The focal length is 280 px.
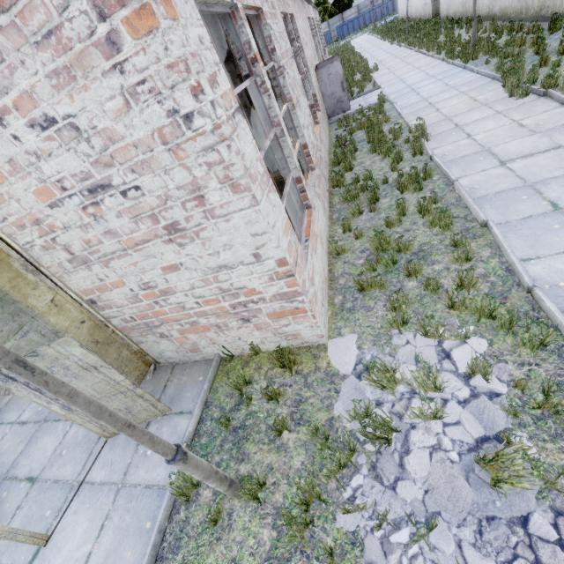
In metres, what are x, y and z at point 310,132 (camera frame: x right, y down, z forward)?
(0.77, -4.03, 7.61)

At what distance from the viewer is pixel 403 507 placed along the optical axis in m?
2.74

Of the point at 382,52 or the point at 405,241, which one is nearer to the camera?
the point at 405,241

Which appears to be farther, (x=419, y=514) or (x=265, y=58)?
(x=265, y=58)

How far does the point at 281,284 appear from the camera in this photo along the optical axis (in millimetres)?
3760

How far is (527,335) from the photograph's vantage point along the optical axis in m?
3.19

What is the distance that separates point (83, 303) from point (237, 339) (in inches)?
101

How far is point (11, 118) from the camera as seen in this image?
2711 mm

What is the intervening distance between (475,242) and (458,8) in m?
25.9

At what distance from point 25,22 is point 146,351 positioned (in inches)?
183

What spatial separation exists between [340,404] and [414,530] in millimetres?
1380

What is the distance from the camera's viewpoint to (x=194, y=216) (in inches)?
126

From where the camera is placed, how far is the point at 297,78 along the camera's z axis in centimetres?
742

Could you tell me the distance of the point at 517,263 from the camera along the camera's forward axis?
4039mm

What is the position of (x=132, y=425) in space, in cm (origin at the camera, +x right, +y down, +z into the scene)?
(-121, 116, 228)

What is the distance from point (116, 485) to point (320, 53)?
2622 cm

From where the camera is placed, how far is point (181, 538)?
3.30 m

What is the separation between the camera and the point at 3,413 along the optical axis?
666cm

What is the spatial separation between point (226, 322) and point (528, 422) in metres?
3.82

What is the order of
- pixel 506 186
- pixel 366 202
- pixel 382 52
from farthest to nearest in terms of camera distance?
pixel 382 52, pixel 366 202, pixel 506 186

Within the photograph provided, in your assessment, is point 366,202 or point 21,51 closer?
point 21,51

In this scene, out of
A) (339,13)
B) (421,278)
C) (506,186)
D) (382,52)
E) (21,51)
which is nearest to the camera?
(21,51)

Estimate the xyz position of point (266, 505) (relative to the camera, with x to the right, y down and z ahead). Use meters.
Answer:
(-0.18, 2.55, 3.21)
